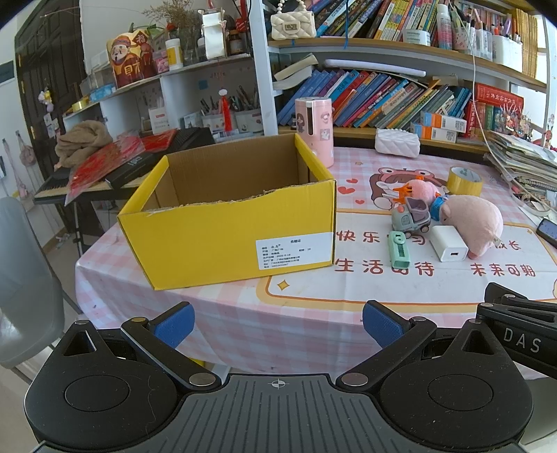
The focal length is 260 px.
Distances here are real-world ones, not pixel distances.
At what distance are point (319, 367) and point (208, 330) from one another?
15.6 centimetres

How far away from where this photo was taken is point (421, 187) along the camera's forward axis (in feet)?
1.229

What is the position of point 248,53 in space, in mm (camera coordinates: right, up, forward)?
(-98, 573, 643)

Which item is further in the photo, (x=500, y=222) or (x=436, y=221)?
(x=436, y=221)

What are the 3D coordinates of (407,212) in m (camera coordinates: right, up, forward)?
(0.177, 0.038, 0.330)

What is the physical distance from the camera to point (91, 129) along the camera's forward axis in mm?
860

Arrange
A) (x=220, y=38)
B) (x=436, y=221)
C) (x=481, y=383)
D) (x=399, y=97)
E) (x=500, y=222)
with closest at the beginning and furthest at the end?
(x=481, y=383) < (x=500, y=222) < (x=436, y=221) < (x=220, y=38) < (x=399, y=97)

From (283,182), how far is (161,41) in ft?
3.022

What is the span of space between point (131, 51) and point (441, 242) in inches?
43.85

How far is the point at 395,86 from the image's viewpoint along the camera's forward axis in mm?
614

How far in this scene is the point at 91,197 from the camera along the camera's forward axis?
26.05 inches

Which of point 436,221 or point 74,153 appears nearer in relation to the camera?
point 436,221

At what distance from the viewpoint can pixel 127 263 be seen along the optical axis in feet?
1.172

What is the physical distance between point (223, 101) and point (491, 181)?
31.11 inches

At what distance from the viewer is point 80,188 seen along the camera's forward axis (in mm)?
658

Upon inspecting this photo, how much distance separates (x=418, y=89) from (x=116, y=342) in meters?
0.866

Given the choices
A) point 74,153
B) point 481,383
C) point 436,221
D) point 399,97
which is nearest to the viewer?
point 481,383

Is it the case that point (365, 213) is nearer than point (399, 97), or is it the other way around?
point (365, 213)

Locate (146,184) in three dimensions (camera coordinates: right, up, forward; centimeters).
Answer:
(-18.0, 7.5, 31.0)

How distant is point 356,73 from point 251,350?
0.756 meters

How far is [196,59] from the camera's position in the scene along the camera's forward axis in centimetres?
72.6

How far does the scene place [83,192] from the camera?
653 millimetres

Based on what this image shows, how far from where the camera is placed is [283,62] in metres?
0.706
